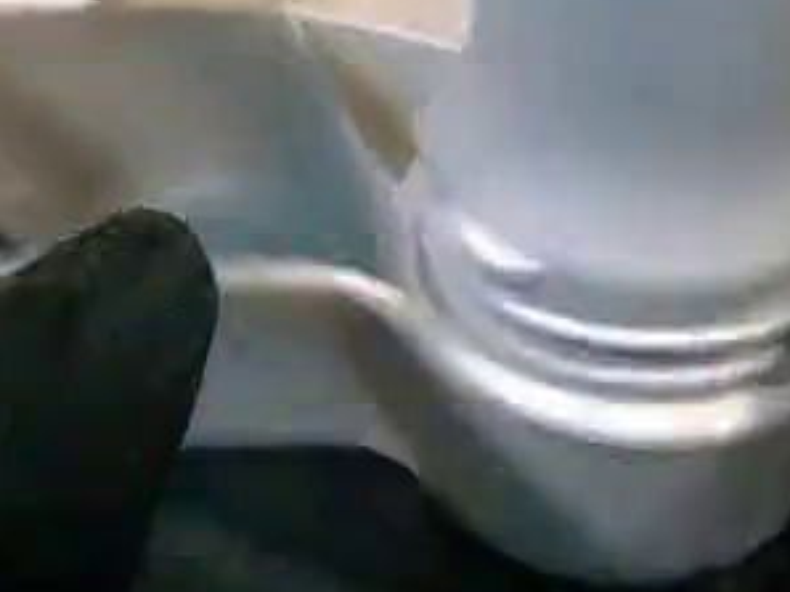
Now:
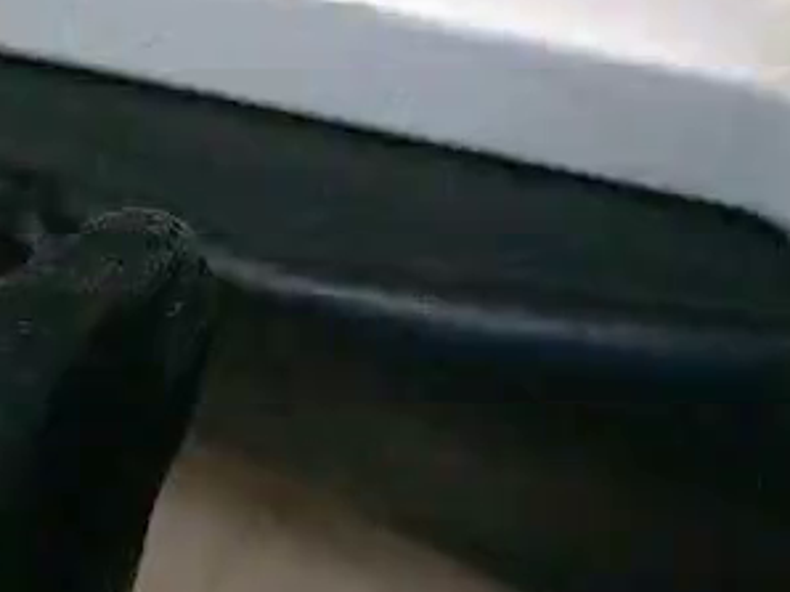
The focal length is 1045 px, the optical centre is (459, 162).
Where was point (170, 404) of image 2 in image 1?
on the gripper
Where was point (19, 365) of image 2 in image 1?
on the gripper
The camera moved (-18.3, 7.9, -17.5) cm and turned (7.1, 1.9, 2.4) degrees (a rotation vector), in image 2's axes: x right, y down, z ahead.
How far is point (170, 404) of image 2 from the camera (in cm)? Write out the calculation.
In image 1: it moves with the camera, so can't triangulate
Depth by eye ≈ 8.8 cm
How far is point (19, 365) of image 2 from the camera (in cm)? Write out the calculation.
In image 1: it moves with the camera, so can't triangulate
Depth by eye ≈ 7.1 cm
